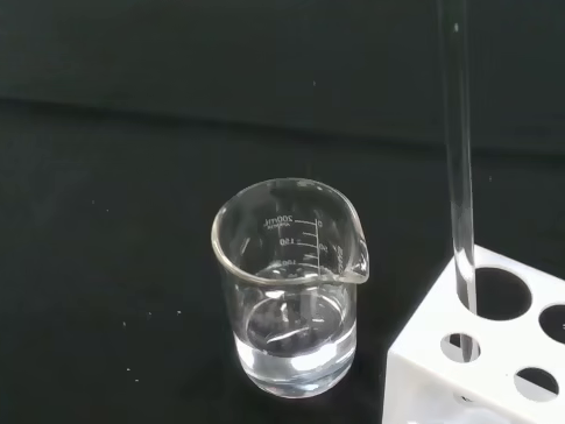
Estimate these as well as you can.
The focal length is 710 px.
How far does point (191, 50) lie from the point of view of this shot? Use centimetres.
Point (191, 50) sits about 61.0 centimetres away.

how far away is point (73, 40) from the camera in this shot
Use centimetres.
Point (73, 40) sits about 63.4 centimetres away.

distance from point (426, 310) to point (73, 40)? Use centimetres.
Just about 45.9 centimetres.

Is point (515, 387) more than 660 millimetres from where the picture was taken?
no

